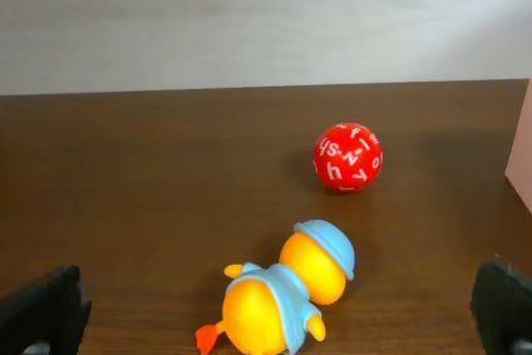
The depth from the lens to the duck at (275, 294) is 9.5 inches.
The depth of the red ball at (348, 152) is 14.4 inches.
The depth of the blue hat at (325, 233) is 11.2 inches.
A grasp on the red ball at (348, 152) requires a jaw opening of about 2.5 inches.
